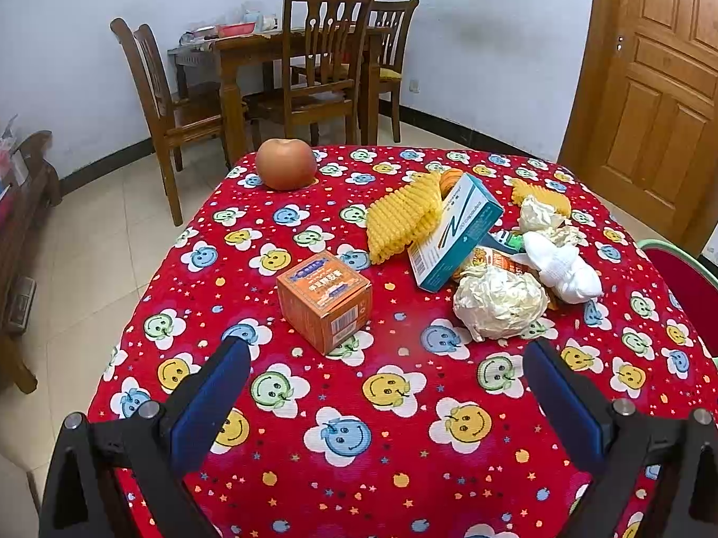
(1) If the crumpled paper ball were pushed toward the right edge of the photo, would it get horizontally farther from the apple?
[A] no
[B] yes
Solution: B
(2) To group a napkin with the crumpled paper ball, which side of the photo, right or left, should it be placed on?
[A] left
[B] right
Solution: B
(3) If the crumpled paper ball were perfectly sharp in this shot, would any blur on the apple come from it being behind the focus or in front of the focus?
[A] behind the focus
[B] in front of the focus
Solution: A
(4) If a cord tied at the lens exactly reached the crumpled paper ball, would it be too short for the apple?
[A] no
[B] yes
Solution: B
